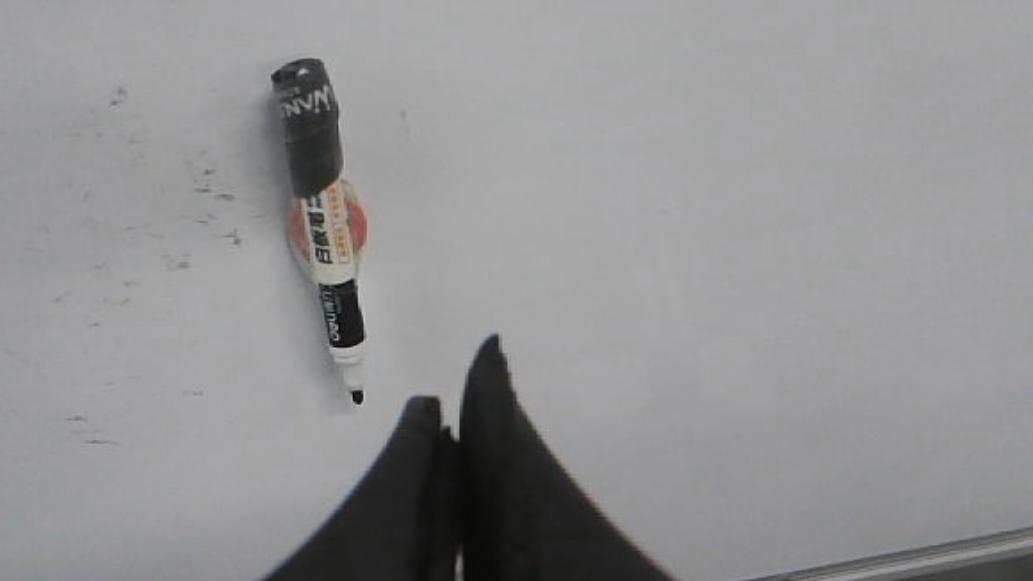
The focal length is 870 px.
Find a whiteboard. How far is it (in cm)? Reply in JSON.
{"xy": [688, 136], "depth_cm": 35.1}
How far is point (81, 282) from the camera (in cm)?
33.6
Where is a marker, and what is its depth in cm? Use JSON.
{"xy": [325, 236], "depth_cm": 31.6}
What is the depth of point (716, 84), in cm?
34.4
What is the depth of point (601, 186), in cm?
35.4
